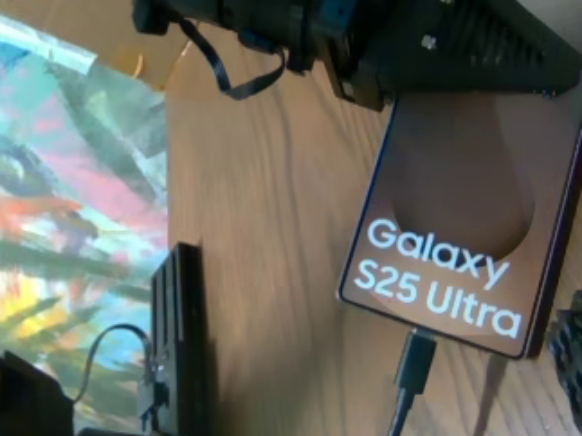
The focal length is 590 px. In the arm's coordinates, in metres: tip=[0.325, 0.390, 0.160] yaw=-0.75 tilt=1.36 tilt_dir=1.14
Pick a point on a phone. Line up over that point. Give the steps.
Phone: at (471, 200)
Going straight down, the gripper lands: right of the picture
Error right in the picture ≈ -0.029 m
Error up in the picture ≈ 0.111 m
Picture right, in the arm's axes = (cos(yaw), sin(yaw)) = (cos(-0.75), sin(-0.75)) = (0.732, -0.682)
Picture up, in the arm's axes = (-sin(yaw), cos(yaw)) = (0.682, 0.732)
Move = error right × picture right + error up × picture up = -0.029 × (0.732, -0.682) + 0.111 × (0.682, 0.732) = (0.054, 0.101) m
New position = tip + move = (0.325, 0.390) + (0.054, 0.101) = (0.379, 0.491) m
Distance to move = √(0.054² + 0.101²) = 0.115 m
Lined up to begin with (within 0.02 m)? 0.115 ≥ 0.02, so no
